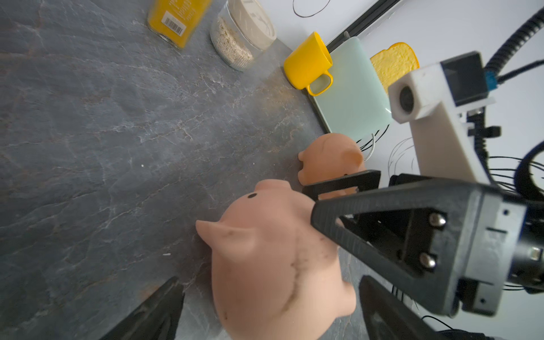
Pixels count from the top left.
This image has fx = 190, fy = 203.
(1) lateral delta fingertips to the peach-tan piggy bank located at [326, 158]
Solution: Right: 89 millimetres.
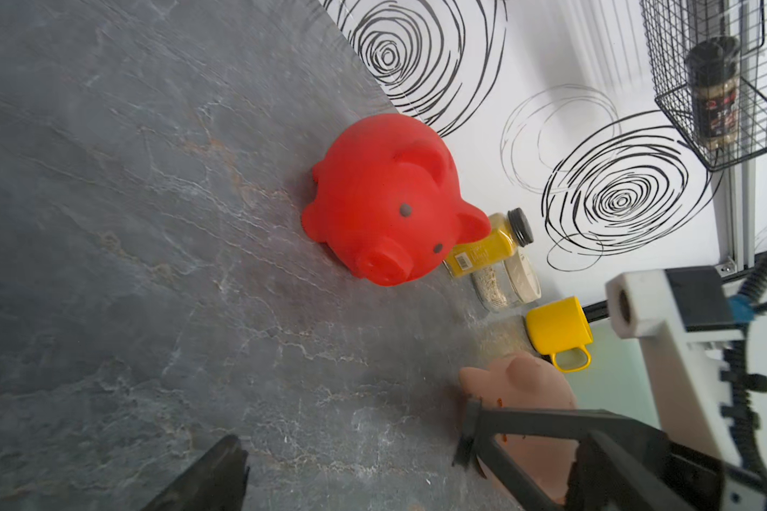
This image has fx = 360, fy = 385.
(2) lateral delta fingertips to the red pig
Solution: Left: 15 millimetres.
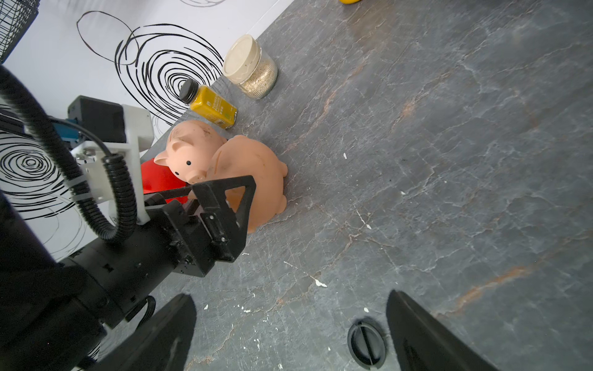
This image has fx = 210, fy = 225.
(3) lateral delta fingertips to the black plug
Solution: Right: 72 millimetres.
